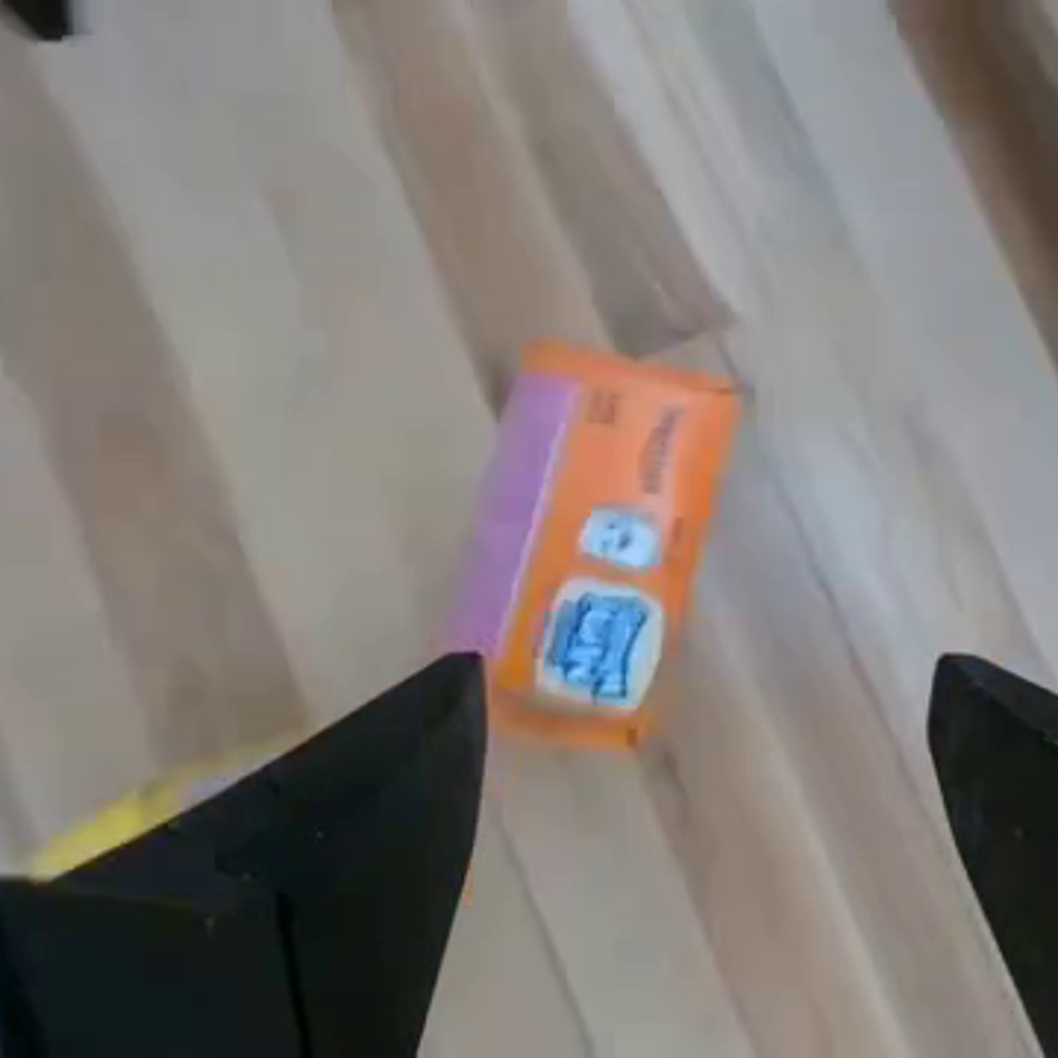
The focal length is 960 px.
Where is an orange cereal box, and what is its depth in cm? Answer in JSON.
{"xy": [598, 498], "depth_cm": 17.2}
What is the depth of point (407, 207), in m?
0.303
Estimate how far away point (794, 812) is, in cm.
28.7
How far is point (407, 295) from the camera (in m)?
0.300
